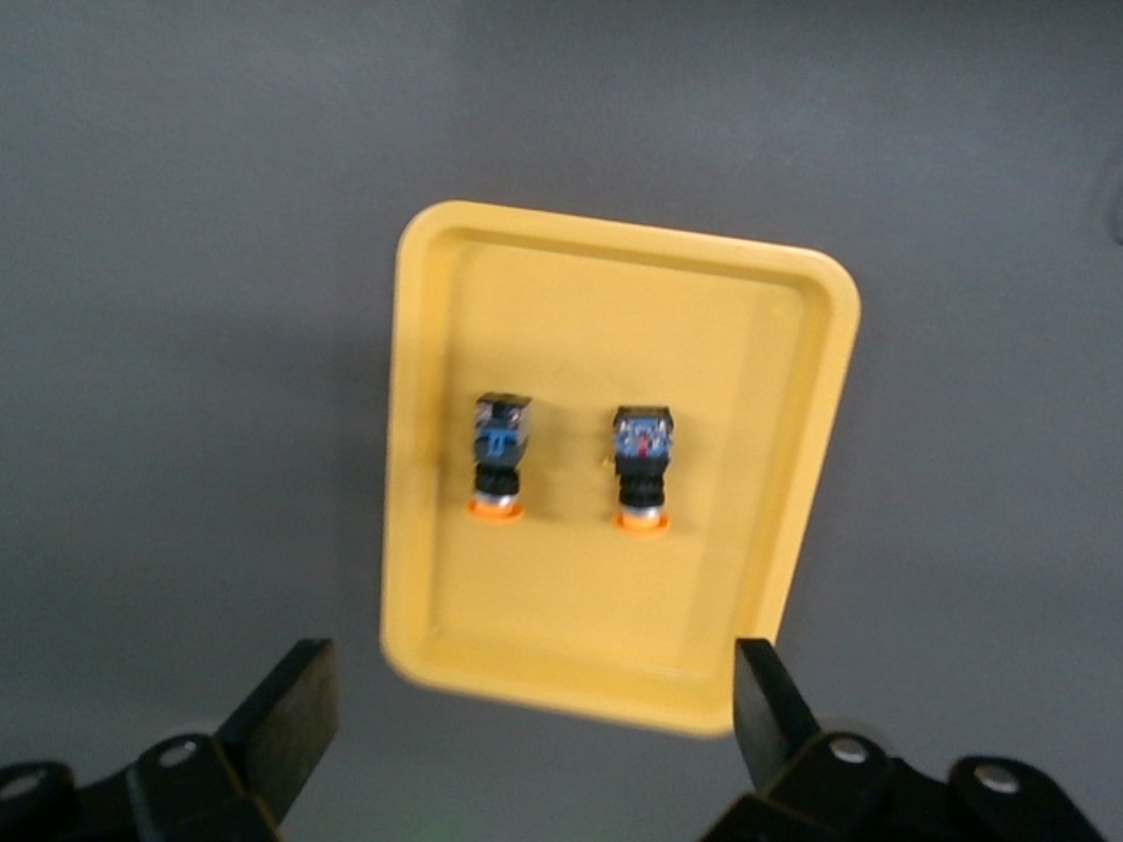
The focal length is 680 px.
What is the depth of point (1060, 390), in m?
0.408
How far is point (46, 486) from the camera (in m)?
0.512
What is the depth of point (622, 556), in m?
0.474
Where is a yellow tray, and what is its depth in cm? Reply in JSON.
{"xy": [555, 609], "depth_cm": 49.2}
